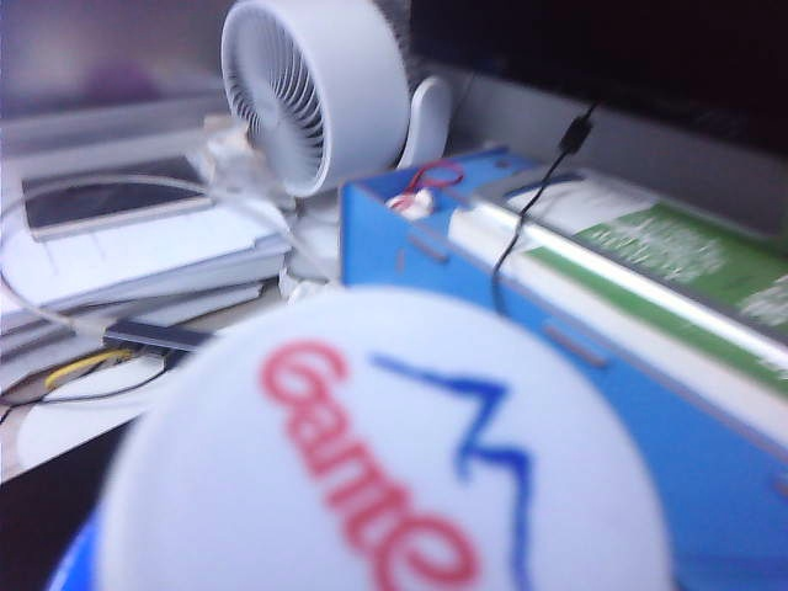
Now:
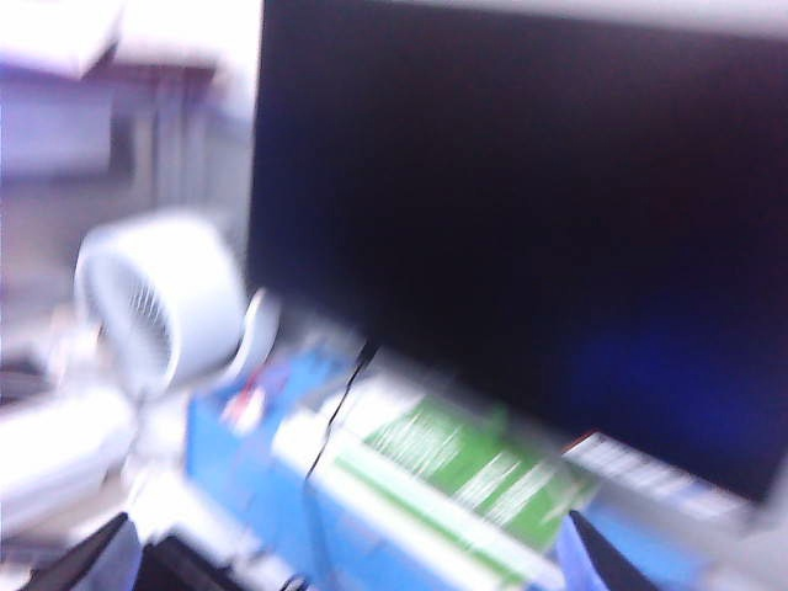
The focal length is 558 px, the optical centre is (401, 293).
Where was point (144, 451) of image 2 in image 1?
[300, 270]
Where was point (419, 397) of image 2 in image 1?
[647, 204]
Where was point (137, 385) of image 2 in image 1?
[289, 196]
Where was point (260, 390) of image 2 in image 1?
[427, 191]
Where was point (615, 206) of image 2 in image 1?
out of view
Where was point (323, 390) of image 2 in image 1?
[508, 184]
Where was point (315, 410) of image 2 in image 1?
[500, 203]
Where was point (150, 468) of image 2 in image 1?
[307, 287]
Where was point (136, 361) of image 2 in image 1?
[287, 165]
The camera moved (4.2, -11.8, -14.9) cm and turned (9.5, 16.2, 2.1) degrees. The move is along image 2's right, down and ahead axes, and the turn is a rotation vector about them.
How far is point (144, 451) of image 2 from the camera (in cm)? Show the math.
Same point in image 1: (300, 270)
Lens distortion: small
Corrected for the turn = (300, 270) rotated by (-9.5, -16.2, -2.1) degrees = (122, 373)
Parallax in y = 373 - 451 = -78 px
Pixels from centre = 373 - 293 = 80 px
Depth = (focal length * move down - pixels from centre * move ahead) / parallax = (558 * (-11.8) - 80 * (-14.9)) / (-78) = (-6584.4 - (-1192)) / (-78) = -5392.4 / (-78) = 69.1 cm
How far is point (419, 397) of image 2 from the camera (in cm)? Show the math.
Same point in image 1: (647, 204)
Lens distortion: small
Corrected for the turn = (647, 204) rotated by (-9.5, -16.2, -2.1) degrees = (472, 296)
Parallax in y = 296 - 397 = -101 px
Pixels from centre = 296 - 293 = 3 px
Depth = (focal length * move down - pixels from centre * move ahead) / parallax = (558 * (-11.8) - 3 * (-14.9)) / (-101) = (-6584.4 - (-44.7)) / (-101) = -6539.7 / (-101) = 64.7 cm
